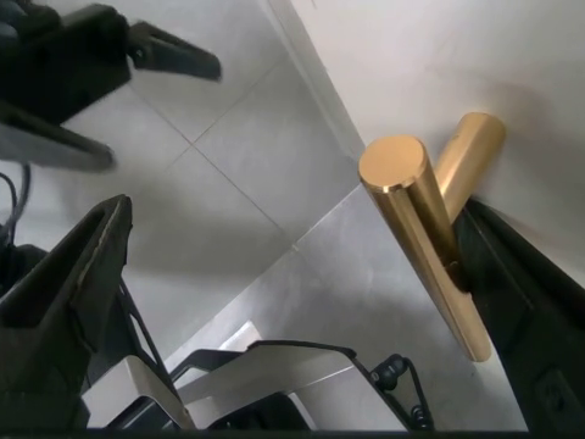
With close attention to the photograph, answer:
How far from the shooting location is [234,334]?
0.95 m

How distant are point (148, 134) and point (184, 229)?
22.1 centimetres

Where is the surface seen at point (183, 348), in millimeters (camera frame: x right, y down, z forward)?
(-281, 331, 1007)

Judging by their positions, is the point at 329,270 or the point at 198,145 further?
the point at 329,270

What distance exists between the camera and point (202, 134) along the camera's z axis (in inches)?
25.50

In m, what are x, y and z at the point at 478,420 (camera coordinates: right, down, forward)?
(0.293, 0.318, 0.659)

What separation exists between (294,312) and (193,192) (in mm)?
365

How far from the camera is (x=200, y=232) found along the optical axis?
782 millimetres

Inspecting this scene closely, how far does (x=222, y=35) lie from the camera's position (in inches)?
21.88

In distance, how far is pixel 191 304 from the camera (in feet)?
3.00

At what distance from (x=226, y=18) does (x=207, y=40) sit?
0.126 ft

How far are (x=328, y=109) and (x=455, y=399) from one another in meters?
0.54

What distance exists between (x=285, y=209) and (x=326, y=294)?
0.20 metres

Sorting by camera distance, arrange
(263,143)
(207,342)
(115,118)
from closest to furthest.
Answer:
(115,118) < (263,143) < (207,342)

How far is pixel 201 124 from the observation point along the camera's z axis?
24.94 inches

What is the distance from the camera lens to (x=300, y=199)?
2.827ft

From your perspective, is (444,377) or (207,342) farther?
(207,342)

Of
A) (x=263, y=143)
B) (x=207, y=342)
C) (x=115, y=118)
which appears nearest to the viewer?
(x=115, y=118)

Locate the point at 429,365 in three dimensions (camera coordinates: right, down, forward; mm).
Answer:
(239, 256, 723)

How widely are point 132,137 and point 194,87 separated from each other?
121 mm

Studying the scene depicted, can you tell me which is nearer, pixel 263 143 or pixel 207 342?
pixel 263 143

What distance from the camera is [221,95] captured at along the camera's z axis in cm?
61.2

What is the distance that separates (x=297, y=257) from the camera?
37.36 inches
